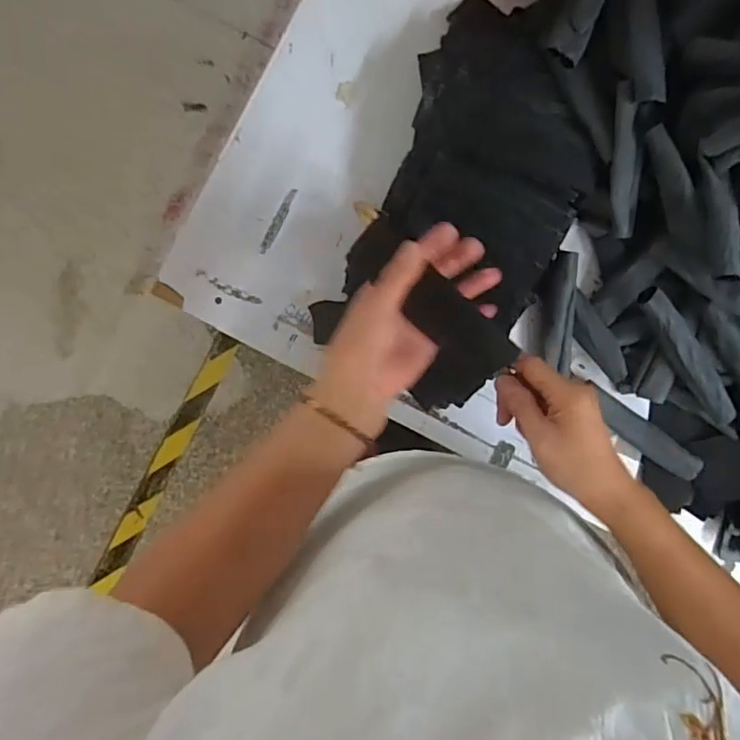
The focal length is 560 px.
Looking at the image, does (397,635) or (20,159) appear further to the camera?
(20,159)

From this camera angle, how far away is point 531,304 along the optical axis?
0.622 metres

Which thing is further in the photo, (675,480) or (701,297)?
(675,480)

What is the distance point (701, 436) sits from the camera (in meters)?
0.606

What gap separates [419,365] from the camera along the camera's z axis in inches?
18.47

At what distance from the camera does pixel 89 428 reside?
1.466 metres

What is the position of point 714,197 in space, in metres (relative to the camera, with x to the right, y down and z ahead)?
(0.324, -0.163, 0.493)

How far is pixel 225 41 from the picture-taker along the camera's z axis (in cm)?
141.5

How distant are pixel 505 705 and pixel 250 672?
97mm

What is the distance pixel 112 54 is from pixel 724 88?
1.560m

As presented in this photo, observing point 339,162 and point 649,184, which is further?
point 339,162

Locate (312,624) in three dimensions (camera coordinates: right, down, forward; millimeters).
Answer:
(-23, 104, 242)

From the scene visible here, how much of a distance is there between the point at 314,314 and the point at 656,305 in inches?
14.09

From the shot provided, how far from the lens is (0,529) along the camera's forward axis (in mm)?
1516

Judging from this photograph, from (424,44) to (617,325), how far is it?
390mm

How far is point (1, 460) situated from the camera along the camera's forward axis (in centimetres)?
149.5

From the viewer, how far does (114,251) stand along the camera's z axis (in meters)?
1.488

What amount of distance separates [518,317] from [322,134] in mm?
300

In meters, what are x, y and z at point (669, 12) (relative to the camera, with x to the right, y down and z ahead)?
(0.294, -0.351, 0.507)

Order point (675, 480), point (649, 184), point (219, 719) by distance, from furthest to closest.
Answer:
1. point (675, 480)
2. point (649, 184)
3. point (219, 719)

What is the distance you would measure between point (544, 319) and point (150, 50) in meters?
1.422

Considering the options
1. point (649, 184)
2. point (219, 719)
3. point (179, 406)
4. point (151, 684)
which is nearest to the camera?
point (219, 719)

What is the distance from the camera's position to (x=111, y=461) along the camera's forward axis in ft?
4.872
